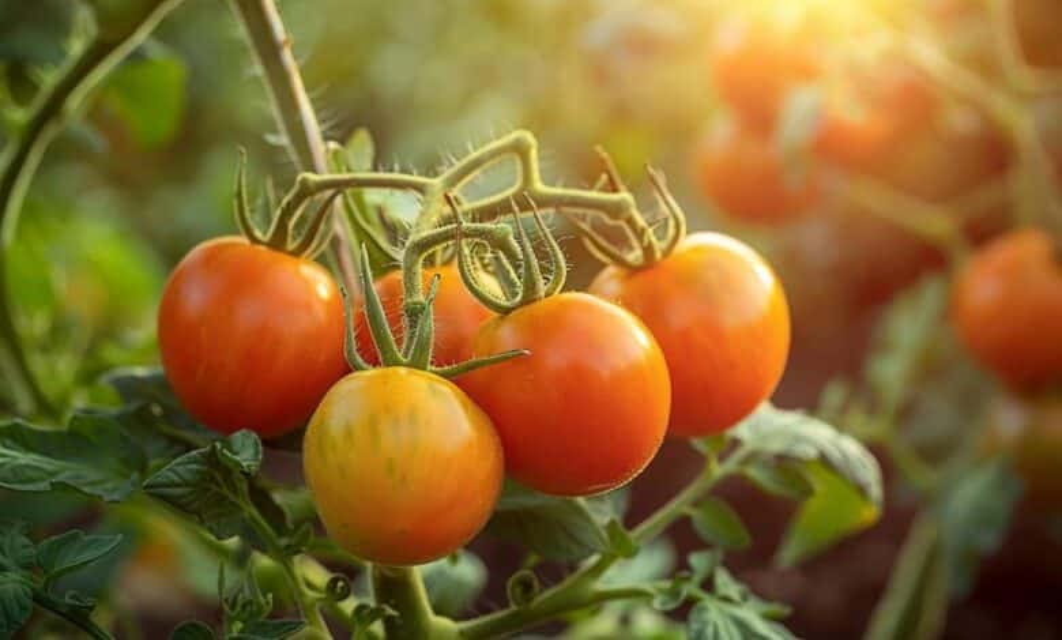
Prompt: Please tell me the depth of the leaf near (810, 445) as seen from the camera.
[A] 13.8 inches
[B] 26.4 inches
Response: B

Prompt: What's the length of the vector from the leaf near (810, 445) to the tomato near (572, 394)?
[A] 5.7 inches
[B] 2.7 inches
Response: A

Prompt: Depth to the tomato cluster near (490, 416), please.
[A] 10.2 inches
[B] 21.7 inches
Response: B

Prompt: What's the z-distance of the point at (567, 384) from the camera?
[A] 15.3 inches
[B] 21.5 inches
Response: B

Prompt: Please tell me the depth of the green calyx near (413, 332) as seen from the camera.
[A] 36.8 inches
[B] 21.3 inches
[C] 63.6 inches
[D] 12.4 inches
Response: B

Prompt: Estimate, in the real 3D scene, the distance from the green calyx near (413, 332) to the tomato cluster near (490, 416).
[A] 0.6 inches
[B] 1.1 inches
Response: B

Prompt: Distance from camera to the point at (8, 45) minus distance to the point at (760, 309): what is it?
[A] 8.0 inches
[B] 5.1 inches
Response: A

